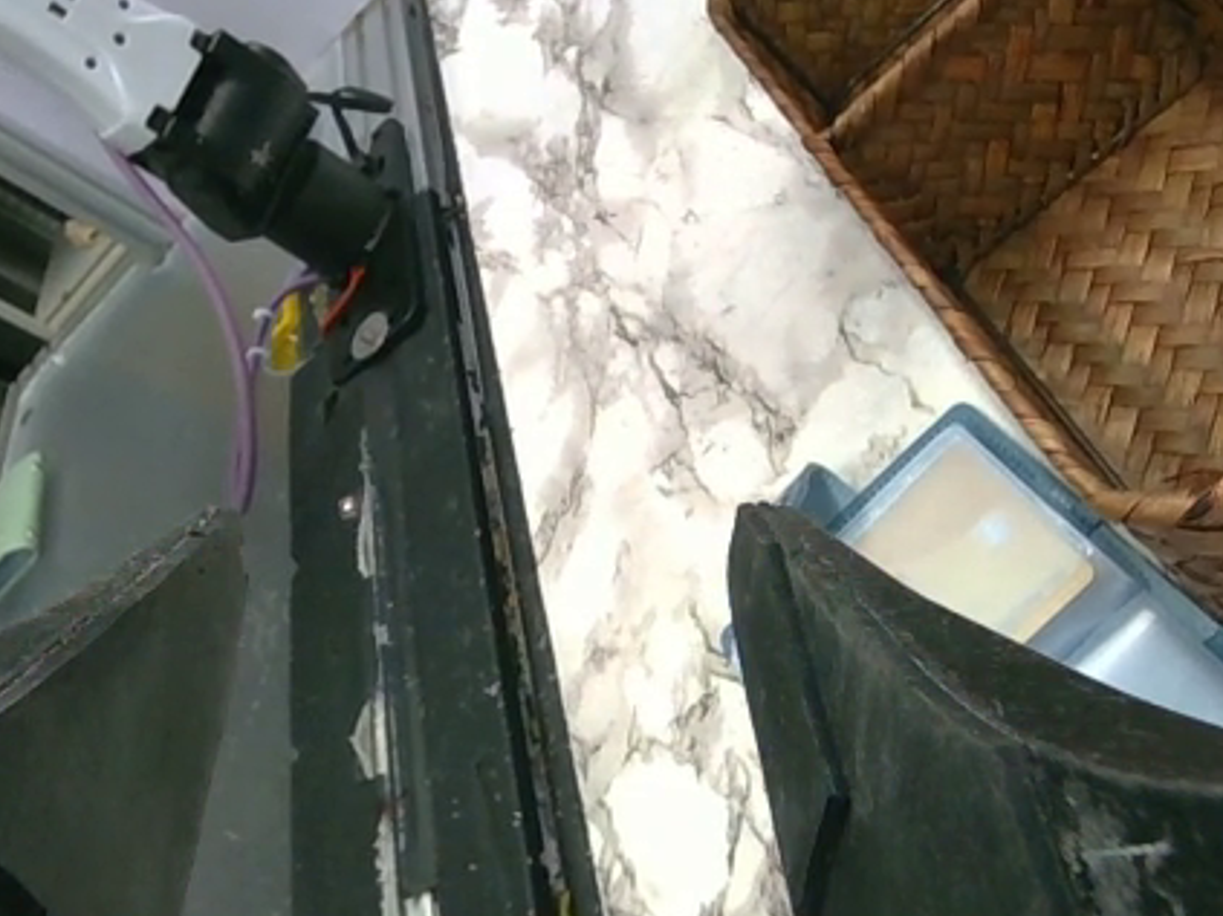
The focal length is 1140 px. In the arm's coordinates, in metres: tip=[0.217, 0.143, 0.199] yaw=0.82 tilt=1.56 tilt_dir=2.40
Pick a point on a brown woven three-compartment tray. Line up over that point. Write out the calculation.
Brown woven three-compartment tray: at (1146, 148)
Spot straight below the gripper: (1075, 862)
Offset right in the image: about 0.082 m
Offset up in the image: about 0.179 m
Image right, in the arm's axes = (cos(yaw), sin(yaw)) = (cos(0.82), sin(0.82)) = (0.682, 0.731)
Image up, in the arm's axes = (-sin(yaw), cos(yaw)) = (-0.731, 0.682)
Move = offset right * image right + offset up * image up = 0.082 * (0.682, 0.731) + 0.179 * (-0.731, 0.682) = (-0.075, 0.182) m
Goal = tip + move = (0.217, 0.143) + (-0.075, 0.182) = (0.142, 0.325) m
Length of the move = sqrt((-0.075)^2 + 0.182^2) = 0.197 m
Already lined up (within 0.02 m)? 0.197 >= 0.02, so no
